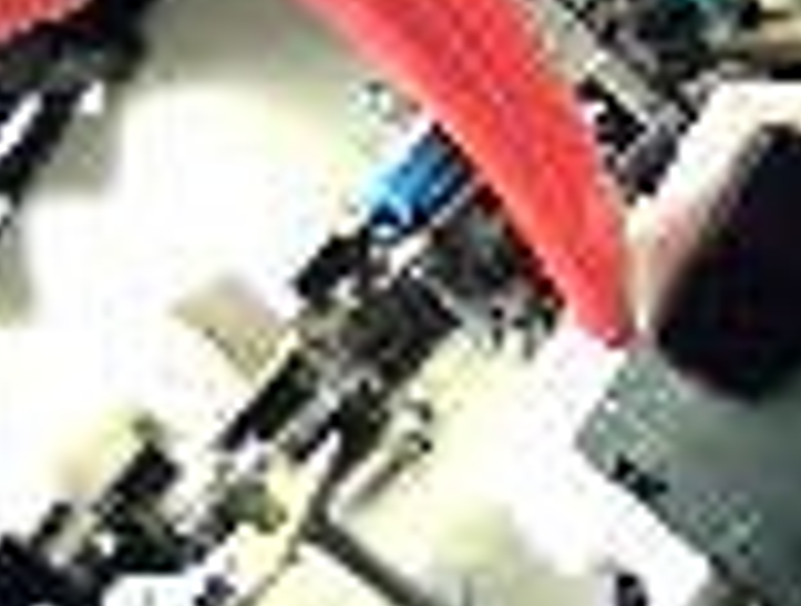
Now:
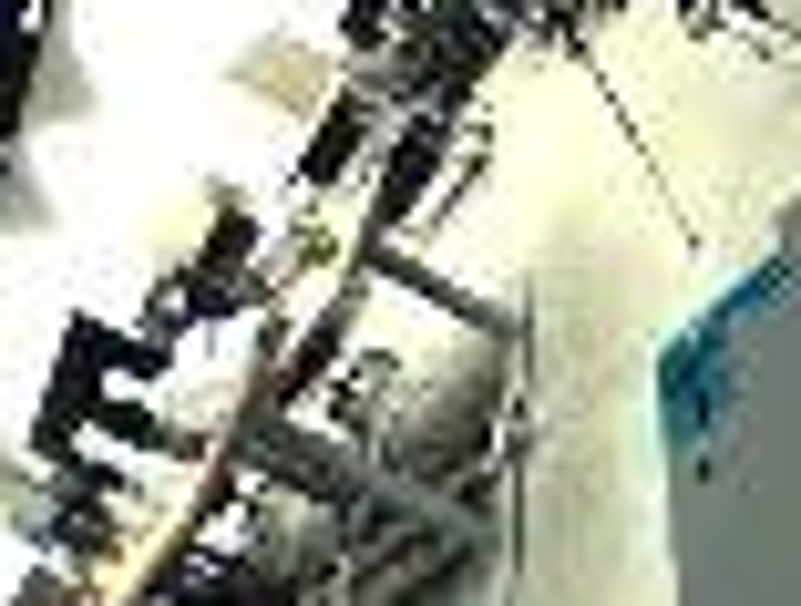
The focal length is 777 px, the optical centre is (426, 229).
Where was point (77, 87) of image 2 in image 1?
[21, 289]
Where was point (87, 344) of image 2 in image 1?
[11, 572]
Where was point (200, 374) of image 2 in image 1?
out of view
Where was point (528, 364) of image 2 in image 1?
out of view
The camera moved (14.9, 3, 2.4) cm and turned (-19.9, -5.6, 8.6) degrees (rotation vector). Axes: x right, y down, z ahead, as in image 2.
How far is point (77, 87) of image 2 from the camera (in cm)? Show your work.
Match in image 1: (21, 289)
Lens distortion: too large to triangulate
Depth by eye ≈ 588.1 cm
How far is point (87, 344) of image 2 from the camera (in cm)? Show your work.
Match in image 1: (11, 572)
Lens distortion: too large to triangulate
Depth by eye ≈ 202.3 cm
